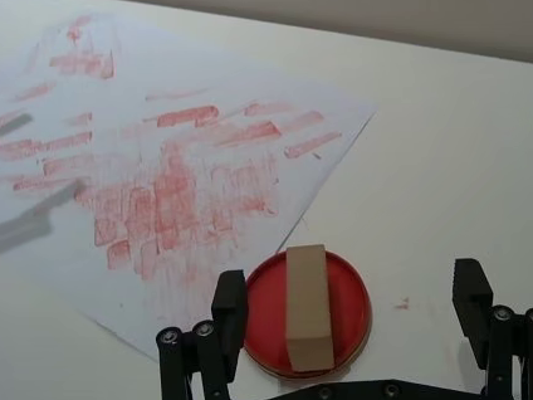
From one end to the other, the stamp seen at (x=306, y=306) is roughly 5.3 cm.
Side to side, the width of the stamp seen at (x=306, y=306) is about 1.8 cm.
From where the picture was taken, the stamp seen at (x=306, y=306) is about 20.2 cm away.
